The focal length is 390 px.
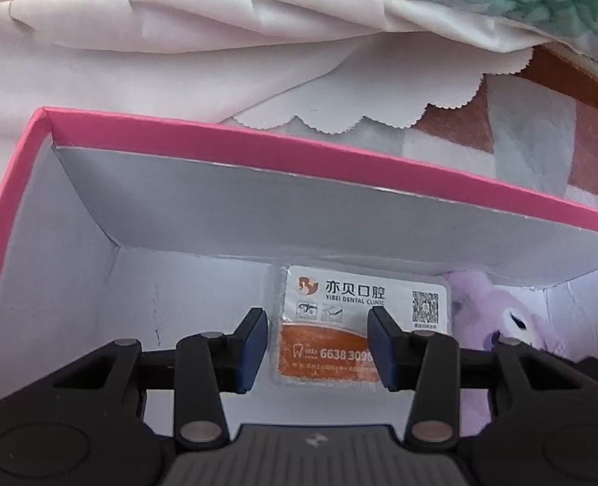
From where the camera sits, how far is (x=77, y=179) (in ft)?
0.386

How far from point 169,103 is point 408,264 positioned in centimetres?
13.6

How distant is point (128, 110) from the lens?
162 mm

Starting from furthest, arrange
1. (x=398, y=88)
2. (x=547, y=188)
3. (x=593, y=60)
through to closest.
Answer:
(x=547, y=188)
(x=398, y=88)
(x=593, y=60)

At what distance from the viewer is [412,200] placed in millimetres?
125

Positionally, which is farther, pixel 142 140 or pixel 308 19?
pixel 308 19

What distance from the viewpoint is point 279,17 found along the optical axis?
0.136 metres

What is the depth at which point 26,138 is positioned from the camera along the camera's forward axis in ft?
0.275

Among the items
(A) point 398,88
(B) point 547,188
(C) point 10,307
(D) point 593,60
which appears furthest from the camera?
(B) point 547,188

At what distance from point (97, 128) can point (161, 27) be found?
0.064 meters

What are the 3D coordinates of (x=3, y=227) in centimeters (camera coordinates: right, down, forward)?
(-7.6, -0.3, 8.0)

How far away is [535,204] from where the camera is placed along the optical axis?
12.3 cm

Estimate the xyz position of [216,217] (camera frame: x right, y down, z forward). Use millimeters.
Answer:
(-31, -9, 146)

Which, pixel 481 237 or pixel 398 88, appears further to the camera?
pixel 398 88

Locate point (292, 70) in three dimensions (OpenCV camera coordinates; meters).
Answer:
(-0.004, -0.087, 0.186)

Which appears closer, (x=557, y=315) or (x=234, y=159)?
(x=234, y=159)

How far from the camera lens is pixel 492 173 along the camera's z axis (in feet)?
0.727

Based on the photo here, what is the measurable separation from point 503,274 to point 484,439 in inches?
6.63

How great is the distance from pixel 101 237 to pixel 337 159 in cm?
11.8

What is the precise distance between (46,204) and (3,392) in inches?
2.28

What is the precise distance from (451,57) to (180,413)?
0.187m

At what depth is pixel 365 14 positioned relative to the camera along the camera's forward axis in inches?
5.38

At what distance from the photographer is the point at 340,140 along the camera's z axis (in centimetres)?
19.7
